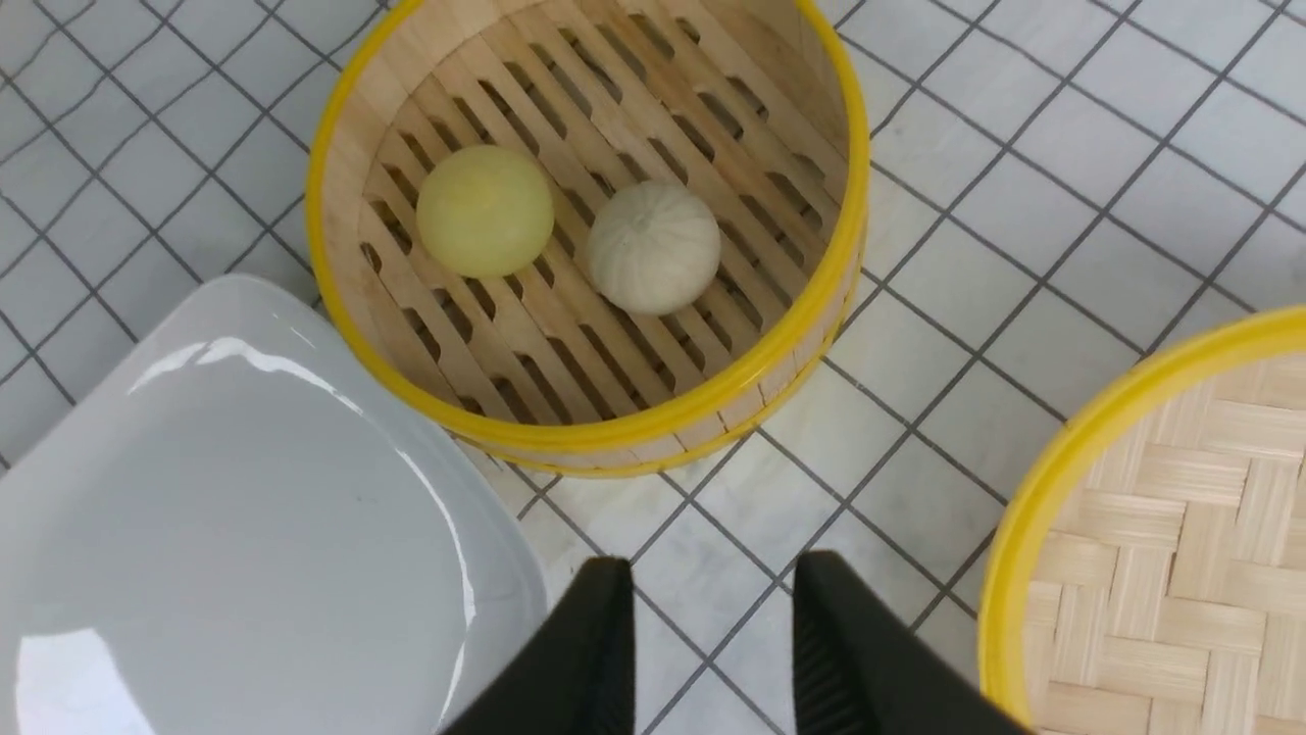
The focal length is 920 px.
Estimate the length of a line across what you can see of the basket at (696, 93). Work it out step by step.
True size ≈ 21.5 cm
Opposite edges: (309, 237), (863, 237)
Size in the image = 863 - 309 = 554 px
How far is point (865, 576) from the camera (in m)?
0.36
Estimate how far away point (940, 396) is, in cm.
37.5
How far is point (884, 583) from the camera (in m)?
0.36
